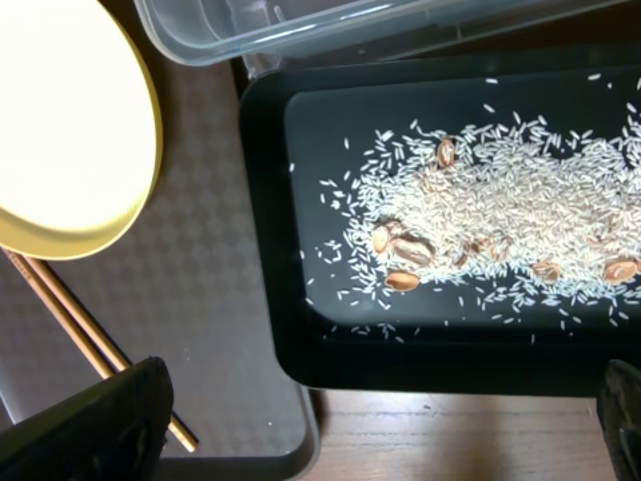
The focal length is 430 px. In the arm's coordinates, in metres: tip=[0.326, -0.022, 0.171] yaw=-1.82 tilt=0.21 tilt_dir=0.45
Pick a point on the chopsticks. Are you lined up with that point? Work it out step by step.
Chopsticks: pixel (76, 321)
Going straight down, the gripper lands at: (419, 219)
Offset right in the picture ≈ -0.258 m
Offset up in the picture ≈ -0.093 m
Picture right, in the arm's axes = (cos(yaw), sin(yaw)) = (cos(-1.82), sin(-1.82)) = (-0.247, -0.969)
Picture up, in the arm's axes = (-sin(yaw), cos(yaw)) = (0.969, -0.247)
Move = offset right × picture right + offset up × picture up = -0.258 × (-0.247, -0.969) + (-0.093) × (0.969, -0.247) = (-0.026, 0.273) m
New position = tip + move = (0.326, -0.022) + (-0.026, 0.273) = (0.300, 0.251) m
Length of the move = √((-0.026)² + 0.273²) = 0.274 m
Lined up (within 0.02 m)? 0.274 ≥ 0.02, so no
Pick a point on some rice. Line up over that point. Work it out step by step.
Rice: pixel (542, 201)
Going straight down, the gripper lands at: (419, 219)
Offset right in the picture ≈ 0.071 m
Offset up in the picture ≈ 0.014 m
Picture right, in the arm's axes = (cos(yaw), sin(yaw)) = (cos(-1.82), sin(-1.82)) = (-0.247, -0.969)
Picture up, in the arm's axes = (-sin(yaw), cos(yaw)) = (0.969, -0.247)
Move = offset right × picture right + offset up × picture up = 0.071 × (-0.247, -0.969) + 0.014 × (0.969, -0.247) = (-0.004, -0.072) m
New position = tip + move = (0.326, -0.022) + (-0.004, -0.072) = (0.322, -0.094) m
Length of the move = √((-0.004)² + (-0.072)²) = 0.072 m
Lined up before moving (within 0.02 m)? 0.072 ≥ 0.02, so no
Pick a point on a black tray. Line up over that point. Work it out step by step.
Black tray: pixel (492, 377)
Going straight down, the gripper lands at: (419, 219)
Offset right in the picture ≈ 0.050 m
Offset up in the picture ≈ -0.098 m
Picture right, in the arm's axes = (cos(yaw), sin(yaw)) = (cos(-1.82), sin(-1.82)) = (-0.247, -0.969)
Picture up, in the arm's axes = (-sin(yaw), cos(yaw)) = (0.969, -0.247)
Move = offset right × picture right + offset up × picture up = 0.050 × (-0.247, -0.969) + (-0.098) × (0.969, -0.247) = (-0.107, -0.024) m
New position = tip + move = (0.326, -0.022) + (-0.107, -0.024) = (0.219, -0.046) m
Length of the move = √((-0.107)² + (-0.024)²) = 0.110 m
Lined up before moving (within 0.02 m)? 0.110 ≥ 0.02, so no
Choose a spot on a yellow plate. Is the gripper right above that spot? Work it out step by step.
Yellow plate: pixel (36, 134)
Going straight down, the gripper lands at: (419, 219)
Offset right in the picture ≈ -0.256 m
Offset up in the picture ≈ 0.047 m
Picture right, in the arm's axes = (cos(yaw), sin(yaw)) = (cos(-1.82), sin(-1.82)) = (-0.247, -0.969)
Picture up, in the arm's axes = (-sin(yaw), cos(yaw)) = (0.969, -0.247)
Move = offset right × picture right + offset up × picture up = -0.256 × (-0.247, -0.969) + 0.047 × (0.969, -0.247) = (0.109, 0.236) m
New position = tip + move = (0.326, -0.022) + (0.109, 0.236) = (0.435, 0.214) m
Length of the move = √(0.109² + 0.236²) = 0.260 m
Lined up (within 0.02 m)? 0.260 ≥ 0.02, so no
